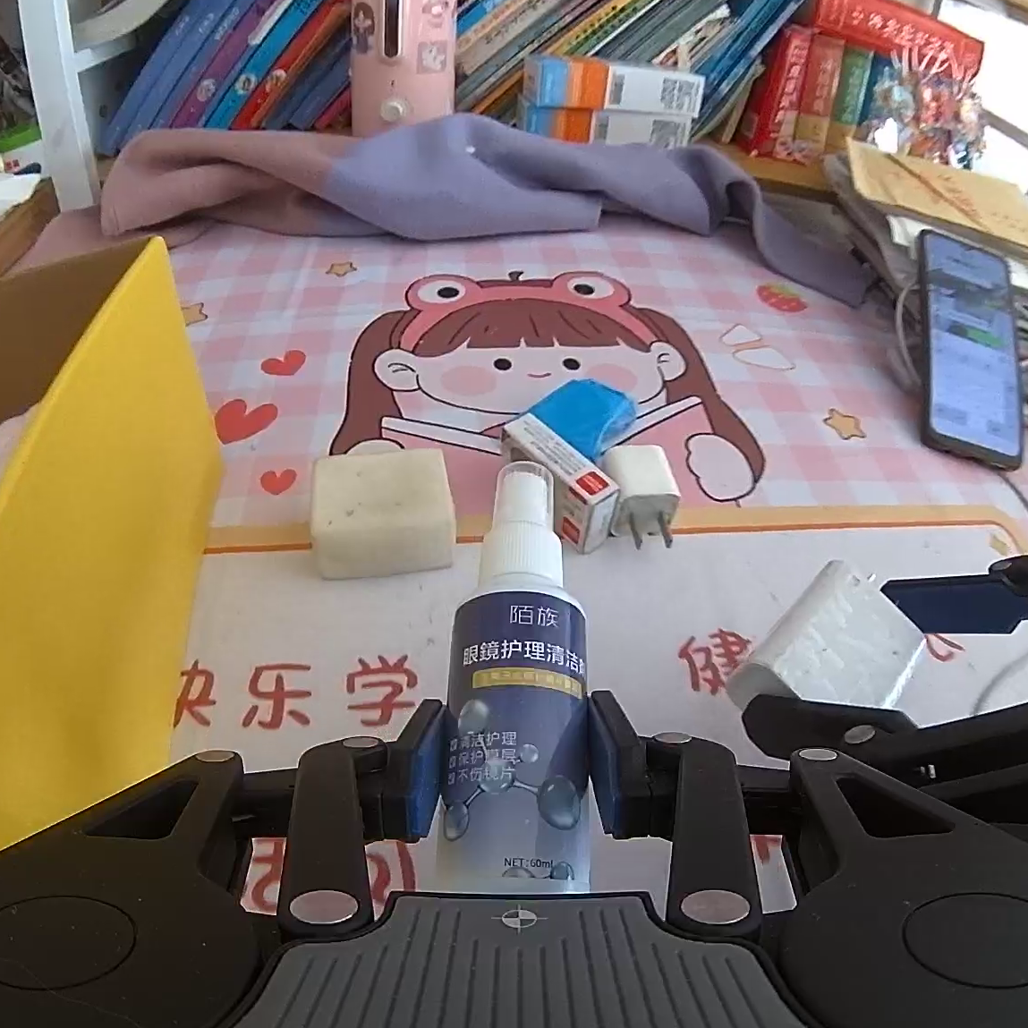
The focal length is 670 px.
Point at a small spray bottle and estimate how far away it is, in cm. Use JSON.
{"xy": [517, 730], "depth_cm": 13.0}
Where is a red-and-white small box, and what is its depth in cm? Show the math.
Pixel: (587, 496)
Edge pixels: (522, 414), (606, 538)
Size in pixels = √((606 - 522)² + (538 - 414)²) = 150 px
Actual size ≈ 6.1 cm
Depth = focal length · actual size / size in pixels = 670 · 6.1 / 150 = 27.2 cm
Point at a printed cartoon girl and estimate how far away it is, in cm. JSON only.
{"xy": [442, 370], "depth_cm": 34.0}
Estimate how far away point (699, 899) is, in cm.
6.1
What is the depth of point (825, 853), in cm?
7.1
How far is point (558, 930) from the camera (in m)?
0.057
